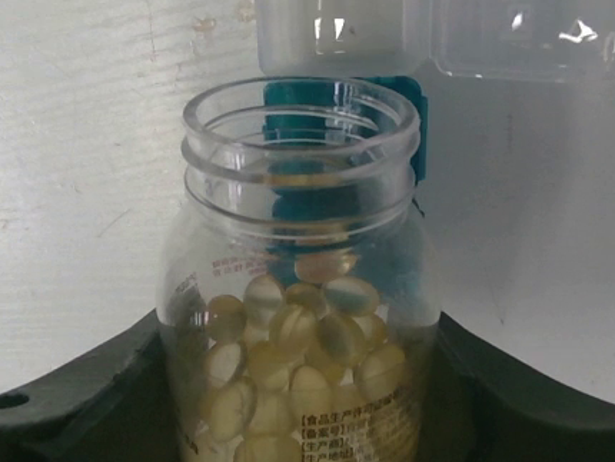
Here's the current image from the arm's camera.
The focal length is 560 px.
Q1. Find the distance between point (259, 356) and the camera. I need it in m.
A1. 0.088

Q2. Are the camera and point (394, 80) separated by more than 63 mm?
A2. Yes

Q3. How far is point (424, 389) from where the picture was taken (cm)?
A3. 10.8

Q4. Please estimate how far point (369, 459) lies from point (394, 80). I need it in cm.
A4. 9.2

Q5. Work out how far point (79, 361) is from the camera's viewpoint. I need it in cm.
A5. 9.3

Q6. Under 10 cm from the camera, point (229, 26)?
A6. No

